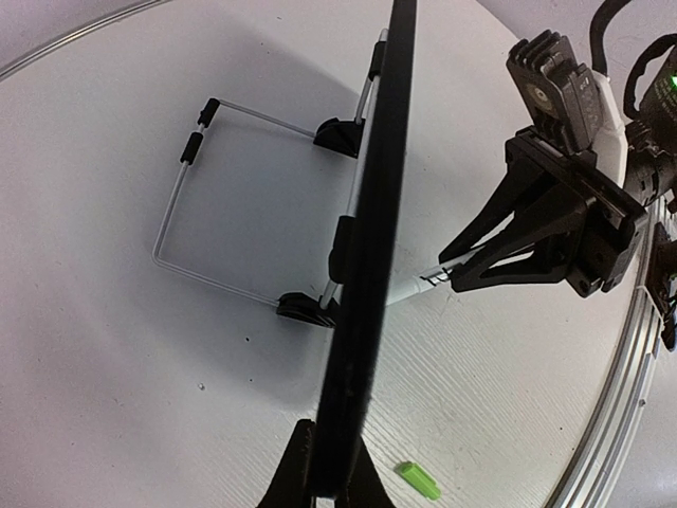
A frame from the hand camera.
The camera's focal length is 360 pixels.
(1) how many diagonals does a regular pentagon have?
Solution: a pentagon has five diagonals.
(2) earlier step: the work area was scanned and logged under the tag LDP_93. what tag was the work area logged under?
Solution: it was LDP_93
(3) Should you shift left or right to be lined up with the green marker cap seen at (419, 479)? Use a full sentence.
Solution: The green marker cap seen at (419, 479) is positioned to the gripper's right.
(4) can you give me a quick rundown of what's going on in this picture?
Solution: a wrist camera looks down at a pale work surface with metal rails along its edges. a thin wire frame with black fittings sits near a long dark bar, and a black robot gripper on the right is holding a slim white object. a small bright green piece lies on the surface near the bottom.
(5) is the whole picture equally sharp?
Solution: no, the dark bar close to the camera looks a bit blurry while the things on the table are clearer.
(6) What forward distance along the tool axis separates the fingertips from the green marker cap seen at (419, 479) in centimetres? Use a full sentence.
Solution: The forward distance from the fingertips along the gripper's pointing direction to the green marker cap seen at (419, 479) is 7.3 cm.
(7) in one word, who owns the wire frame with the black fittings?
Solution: unknown
